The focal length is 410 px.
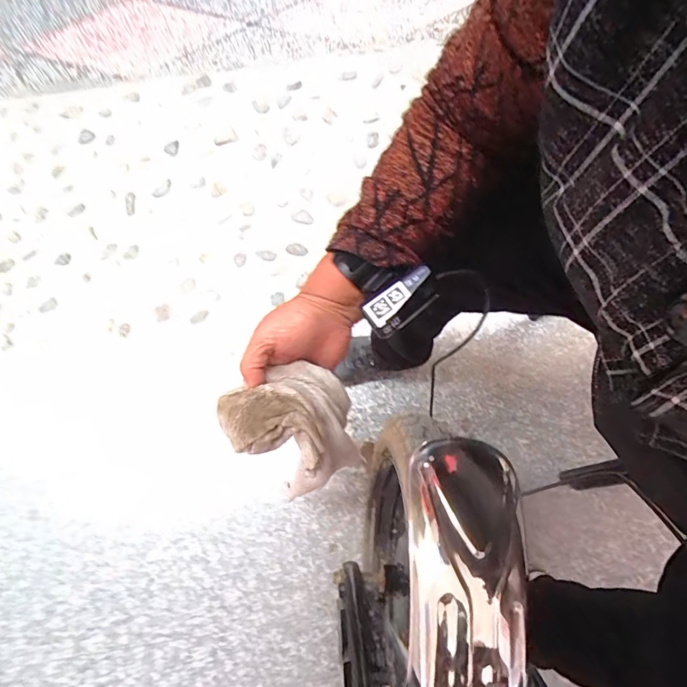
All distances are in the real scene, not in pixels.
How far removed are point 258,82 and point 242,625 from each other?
3.956 feet

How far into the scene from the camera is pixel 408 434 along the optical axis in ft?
1.671

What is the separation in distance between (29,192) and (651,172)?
49.03 inches

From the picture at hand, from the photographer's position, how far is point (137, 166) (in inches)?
39.42

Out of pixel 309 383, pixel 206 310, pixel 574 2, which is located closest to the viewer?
pixel 574 2

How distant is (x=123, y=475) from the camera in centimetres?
83.3

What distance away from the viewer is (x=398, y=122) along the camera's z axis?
1.035m

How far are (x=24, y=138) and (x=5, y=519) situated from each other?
87.8cm

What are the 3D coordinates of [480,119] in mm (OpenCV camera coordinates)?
(99, -162, 294)

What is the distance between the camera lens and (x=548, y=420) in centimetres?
84.7

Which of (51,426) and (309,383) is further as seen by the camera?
(51,426)

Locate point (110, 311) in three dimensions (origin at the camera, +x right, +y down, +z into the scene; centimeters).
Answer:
(-53.8, -7.4, 94.0)

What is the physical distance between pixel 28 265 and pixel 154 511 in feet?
2.186

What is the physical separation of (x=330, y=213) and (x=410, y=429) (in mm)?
652

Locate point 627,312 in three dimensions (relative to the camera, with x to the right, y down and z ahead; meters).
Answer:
(0.136, -0.015, 0.195)

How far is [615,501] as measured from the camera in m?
0.794

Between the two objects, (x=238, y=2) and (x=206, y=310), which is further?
(x=238, y=2)

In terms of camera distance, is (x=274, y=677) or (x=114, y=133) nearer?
(x=274, y=677)

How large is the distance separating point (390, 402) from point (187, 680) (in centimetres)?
60.9

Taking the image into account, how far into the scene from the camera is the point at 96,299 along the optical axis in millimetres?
948

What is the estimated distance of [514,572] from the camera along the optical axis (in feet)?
1.149

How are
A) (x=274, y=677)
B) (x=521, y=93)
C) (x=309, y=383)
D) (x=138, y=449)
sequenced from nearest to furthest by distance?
(x=521, y=93) < (x=309, y=383) < (x=274, y=677) < (x=138, y=449)

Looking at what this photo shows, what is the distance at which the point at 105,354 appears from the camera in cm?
92.1
